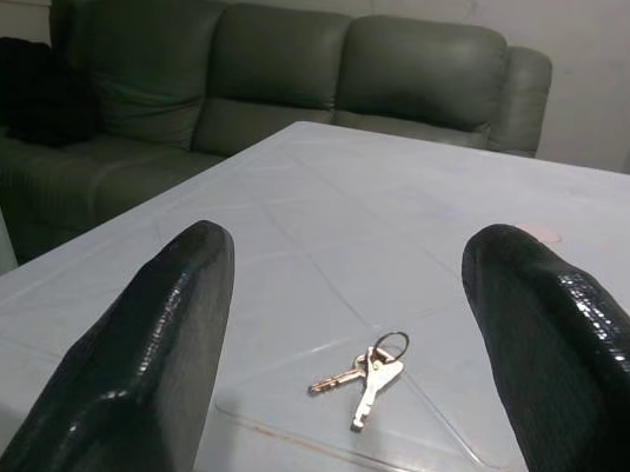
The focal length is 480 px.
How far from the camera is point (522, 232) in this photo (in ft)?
0.314

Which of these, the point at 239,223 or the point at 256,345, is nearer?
the point at 256,345

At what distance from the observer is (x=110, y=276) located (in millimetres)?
317

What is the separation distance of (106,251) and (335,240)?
18.1cm

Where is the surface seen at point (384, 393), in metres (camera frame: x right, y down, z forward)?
(0.035, 0.081, 0.248)

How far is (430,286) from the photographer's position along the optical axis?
14.07 inches

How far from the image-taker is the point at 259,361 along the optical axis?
25.9cm

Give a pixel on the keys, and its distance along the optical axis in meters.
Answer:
[364,374], 0.257 meters

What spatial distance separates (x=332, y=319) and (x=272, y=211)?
0.179 metres

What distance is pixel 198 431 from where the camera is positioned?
0.076 m

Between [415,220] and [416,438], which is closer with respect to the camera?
[416,438]

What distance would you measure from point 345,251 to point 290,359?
0.484ft

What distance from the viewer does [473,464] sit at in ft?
0.698

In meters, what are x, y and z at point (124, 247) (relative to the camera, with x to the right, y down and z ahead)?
(-0.142, 0.009, 0.354)

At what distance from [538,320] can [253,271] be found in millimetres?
286

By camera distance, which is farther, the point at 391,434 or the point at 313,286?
the point at 313,286

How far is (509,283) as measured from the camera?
8.2 cm

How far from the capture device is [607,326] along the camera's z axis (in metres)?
0.064
